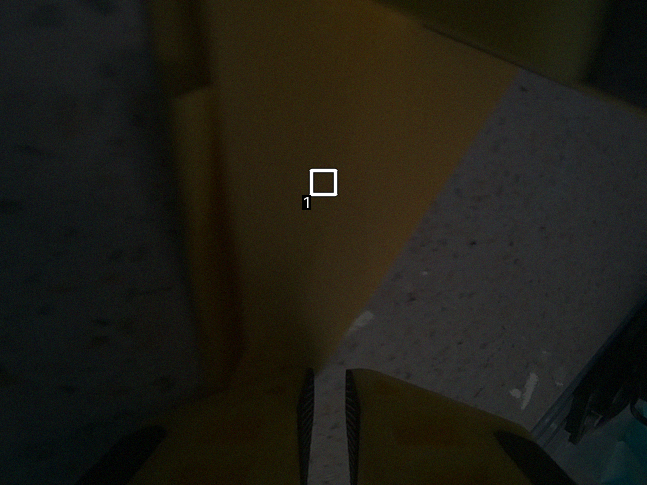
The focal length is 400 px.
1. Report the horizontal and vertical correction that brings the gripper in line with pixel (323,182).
left: 0.1 cm / up: 4.8 cm
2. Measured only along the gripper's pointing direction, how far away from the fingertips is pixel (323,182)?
approximately 0.6 cm
